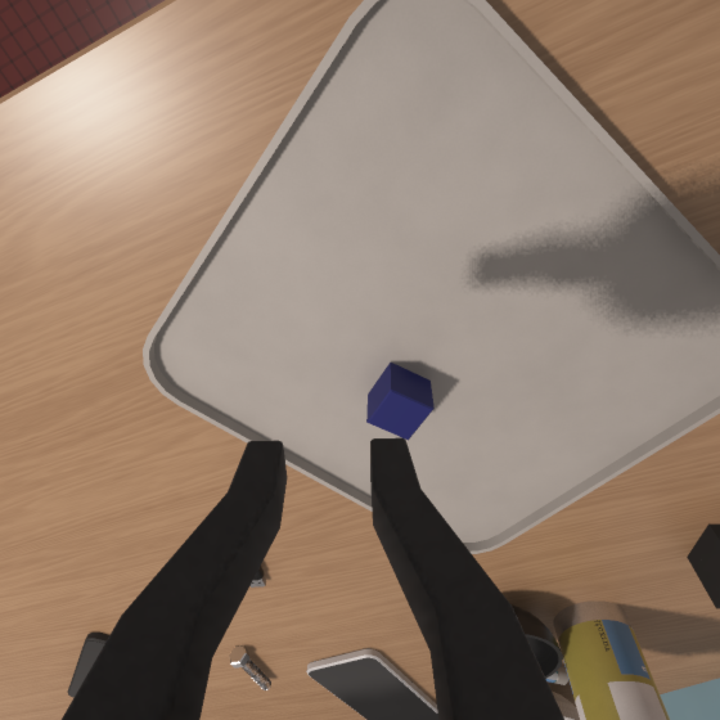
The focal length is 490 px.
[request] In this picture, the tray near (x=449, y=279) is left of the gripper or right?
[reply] right
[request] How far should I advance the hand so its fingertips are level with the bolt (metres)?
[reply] 0.125 m
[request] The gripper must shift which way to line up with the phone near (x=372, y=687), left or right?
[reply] right
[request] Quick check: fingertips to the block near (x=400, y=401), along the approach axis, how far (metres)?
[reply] 0.094 m
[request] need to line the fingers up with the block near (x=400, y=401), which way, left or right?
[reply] right
